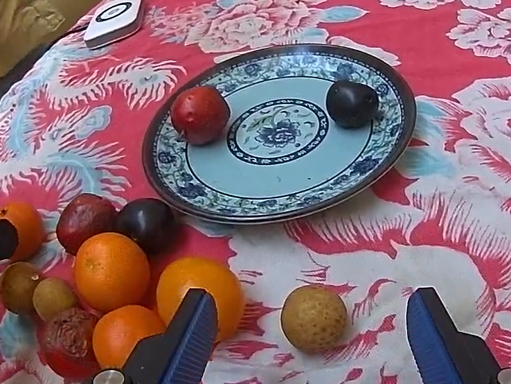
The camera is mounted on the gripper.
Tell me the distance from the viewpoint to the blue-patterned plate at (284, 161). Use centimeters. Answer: Roughly 21.4 cm
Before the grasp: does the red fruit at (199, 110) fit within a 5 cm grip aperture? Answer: Yep
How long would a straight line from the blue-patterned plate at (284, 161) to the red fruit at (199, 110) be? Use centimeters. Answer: Roughly 5.2 cm
